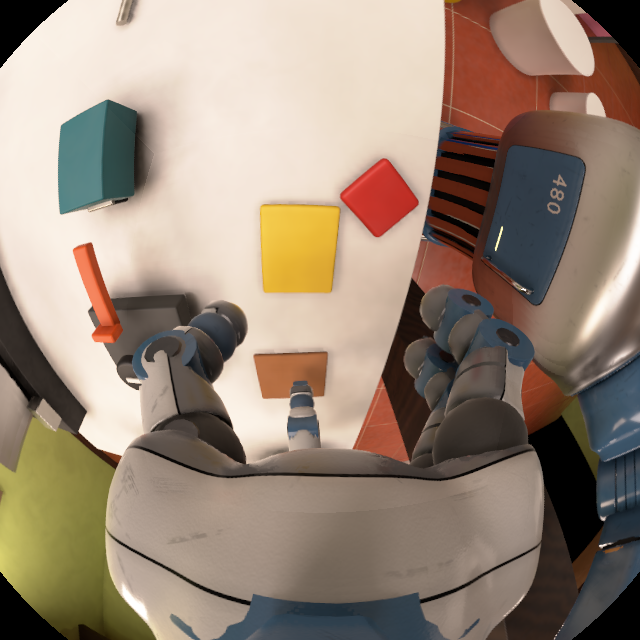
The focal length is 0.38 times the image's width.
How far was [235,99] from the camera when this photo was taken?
0.372 ft

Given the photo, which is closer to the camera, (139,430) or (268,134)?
(268,134)

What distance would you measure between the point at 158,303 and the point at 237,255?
80mm

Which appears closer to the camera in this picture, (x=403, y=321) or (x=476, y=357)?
(x=476, y=357)

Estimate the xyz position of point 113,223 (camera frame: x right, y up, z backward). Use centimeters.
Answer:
(-18.0, 8.4, -14.9)

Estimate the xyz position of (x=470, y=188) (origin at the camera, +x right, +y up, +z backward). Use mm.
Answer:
(273, 239, -343)

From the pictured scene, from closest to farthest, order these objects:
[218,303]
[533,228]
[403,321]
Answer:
[218,303] < [533,228] < [403,321]

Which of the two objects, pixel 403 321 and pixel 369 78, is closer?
pixel 369 78

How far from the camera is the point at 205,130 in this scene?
0.124 m

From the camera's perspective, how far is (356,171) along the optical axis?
0.156m

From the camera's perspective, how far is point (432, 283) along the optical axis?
3.699ft

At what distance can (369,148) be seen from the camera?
146mm

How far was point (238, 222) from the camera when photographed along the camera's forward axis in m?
0.171

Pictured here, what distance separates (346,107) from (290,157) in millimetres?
56

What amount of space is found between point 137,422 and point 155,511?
0.462 metres

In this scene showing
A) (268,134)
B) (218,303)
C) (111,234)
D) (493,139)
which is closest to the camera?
(218,303)

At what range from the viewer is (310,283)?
0.204 meters

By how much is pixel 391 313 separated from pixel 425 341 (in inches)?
5.07

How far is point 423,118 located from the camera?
0.427 ft

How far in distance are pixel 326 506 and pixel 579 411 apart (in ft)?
24.456

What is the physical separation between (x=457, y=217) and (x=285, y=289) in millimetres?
393

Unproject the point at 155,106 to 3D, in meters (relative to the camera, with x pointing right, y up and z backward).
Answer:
(-0.121, 0.157, -0.101)

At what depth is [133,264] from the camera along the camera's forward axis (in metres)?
0.175
